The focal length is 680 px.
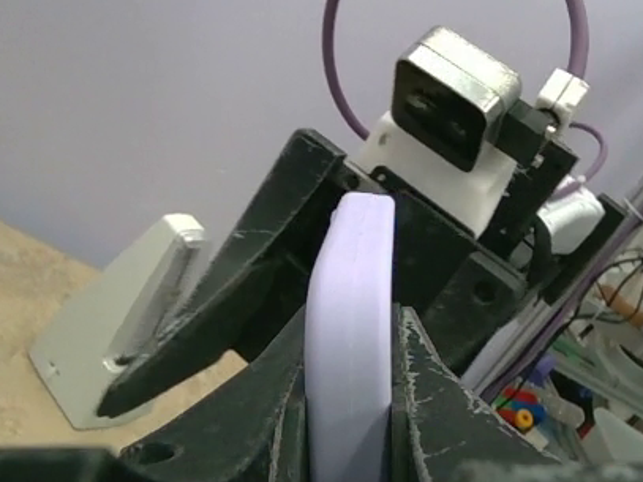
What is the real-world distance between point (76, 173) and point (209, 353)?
63.4cm

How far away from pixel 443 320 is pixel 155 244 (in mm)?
419

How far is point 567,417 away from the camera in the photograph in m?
1.21

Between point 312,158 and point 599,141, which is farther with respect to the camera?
point 599,141

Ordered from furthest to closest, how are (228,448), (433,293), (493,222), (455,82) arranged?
(493,222), (433,293), (455,82), (228,448)

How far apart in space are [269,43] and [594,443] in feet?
3.10

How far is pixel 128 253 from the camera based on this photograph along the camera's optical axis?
630 millimetres

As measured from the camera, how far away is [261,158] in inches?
32.44

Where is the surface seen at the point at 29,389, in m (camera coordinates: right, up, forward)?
(-0.260, -0.133, 0.648)

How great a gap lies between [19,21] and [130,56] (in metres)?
0.12

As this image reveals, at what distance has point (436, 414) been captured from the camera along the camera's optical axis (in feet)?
0.28

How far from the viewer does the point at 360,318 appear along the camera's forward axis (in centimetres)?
10.3

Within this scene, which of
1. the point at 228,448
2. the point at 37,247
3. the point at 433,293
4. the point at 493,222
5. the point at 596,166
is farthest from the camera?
the point at 37,247

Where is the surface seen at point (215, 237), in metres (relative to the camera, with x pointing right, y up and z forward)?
(-0.129, 0.005, 0.865)

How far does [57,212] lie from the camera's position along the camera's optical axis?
2.782 ft

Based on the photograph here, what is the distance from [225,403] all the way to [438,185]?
0.611ft

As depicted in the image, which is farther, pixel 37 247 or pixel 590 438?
pixel 590 438

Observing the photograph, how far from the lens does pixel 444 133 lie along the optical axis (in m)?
0.25

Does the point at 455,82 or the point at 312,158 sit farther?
the point at 312,158

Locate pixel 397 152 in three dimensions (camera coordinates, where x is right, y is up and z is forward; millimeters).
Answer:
(31, 36, 270)

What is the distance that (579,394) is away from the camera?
141.9 cm

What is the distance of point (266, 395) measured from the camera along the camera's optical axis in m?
0.09

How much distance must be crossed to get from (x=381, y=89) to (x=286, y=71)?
4.39 inches
